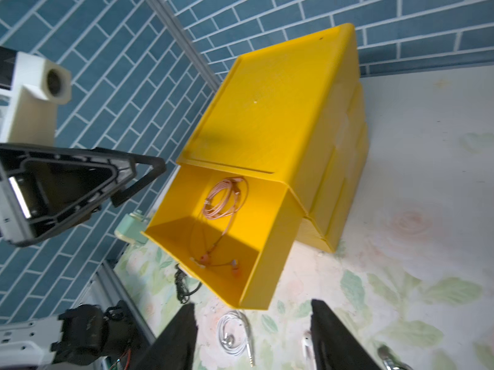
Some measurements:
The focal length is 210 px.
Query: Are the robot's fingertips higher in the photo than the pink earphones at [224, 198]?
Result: No.
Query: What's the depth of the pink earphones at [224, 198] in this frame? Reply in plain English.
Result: Its depth is about 0.317 m.
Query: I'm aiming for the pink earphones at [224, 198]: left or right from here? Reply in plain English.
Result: Going by the photo, left.
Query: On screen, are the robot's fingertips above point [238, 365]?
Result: Yes.
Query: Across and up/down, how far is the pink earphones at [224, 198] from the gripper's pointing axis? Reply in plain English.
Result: Go 0.038 m to the left and 0.063 m down.
